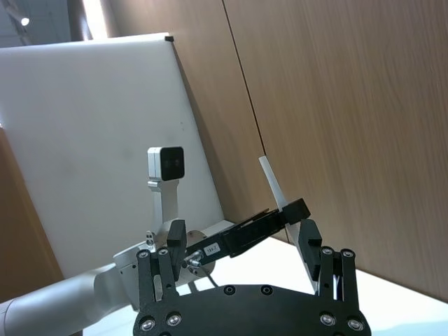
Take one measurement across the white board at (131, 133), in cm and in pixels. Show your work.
True size ≈ 53.9 cm
Edge pixels: (20, 167), (192, 115)
Apparent size = √((192 - 20)² + (167 - 115)²) = 180 px
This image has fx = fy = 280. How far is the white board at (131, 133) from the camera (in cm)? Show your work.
Distance from the camera = focal length · true size / apparent size = 280 · 53.9 / 180 = 83.8 cm
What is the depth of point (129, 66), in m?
0.886
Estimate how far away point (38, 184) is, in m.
0.770
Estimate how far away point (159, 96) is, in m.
0.936
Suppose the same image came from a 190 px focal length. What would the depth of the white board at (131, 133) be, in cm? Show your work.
Distance from the camera = focal length · true size / apparent size = 190 · 53.9 / 180 = 56.9 cm
